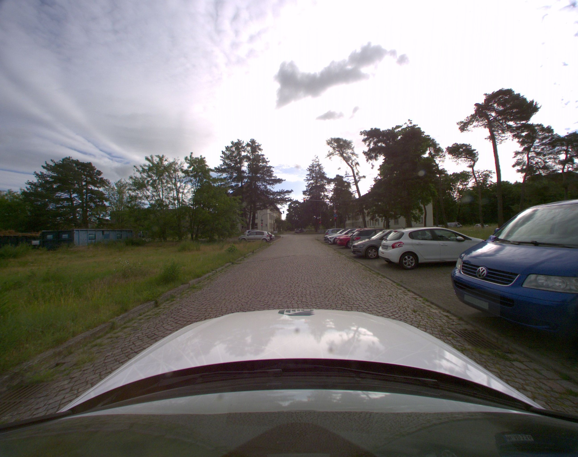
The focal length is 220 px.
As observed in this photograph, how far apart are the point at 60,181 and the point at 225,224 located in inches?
1904

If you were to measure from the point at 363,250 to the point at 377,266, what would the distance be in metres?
2.18

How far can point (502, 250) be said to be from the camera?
328 cm

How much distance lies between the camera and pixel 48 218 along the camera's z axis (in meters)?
41.0

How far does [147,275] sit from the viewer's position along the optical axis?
6.91 metres

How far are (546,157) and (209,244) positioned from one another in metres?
63.8

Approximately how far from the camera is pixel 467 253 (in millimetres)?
3675

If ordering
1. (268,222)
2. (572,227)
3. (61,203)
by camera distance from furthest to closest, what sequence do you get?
(268,222) → (61,203) → (572,227)

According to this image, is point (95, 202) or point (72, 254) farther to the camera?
point (95, 202)

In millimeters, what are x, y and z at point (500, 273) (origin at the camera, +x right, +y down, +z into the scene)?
(2948, 650, 3079)

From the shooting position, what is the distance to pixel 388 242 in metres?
8.32

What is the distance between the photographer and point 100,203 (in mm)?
52004

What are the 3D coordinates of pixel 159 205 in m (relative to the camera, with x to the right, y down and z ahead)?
(-13.21, -2.14, 21.44)

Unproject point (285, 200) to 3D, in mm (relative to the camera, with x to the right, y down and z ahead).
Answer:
(-1477, -5486, 44101)

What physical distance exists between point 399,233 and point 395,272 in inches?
63.1

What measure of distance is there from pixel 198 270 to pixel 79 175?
5891 cm

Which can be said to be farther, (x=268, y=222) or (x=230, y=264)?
(x=268, y=222)

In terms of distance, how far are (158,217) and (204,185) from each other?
592cm

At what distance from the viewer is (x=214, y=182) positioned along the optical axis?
23.5 meters

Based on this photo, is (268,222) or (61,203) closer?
(61,203)

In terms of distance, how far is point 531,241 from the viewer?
3.15 meters

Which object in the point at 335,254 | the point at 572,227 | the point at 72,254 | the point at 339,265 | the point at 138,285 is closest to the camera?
the point at 572,227

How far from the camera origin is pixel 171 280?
20.4 feet
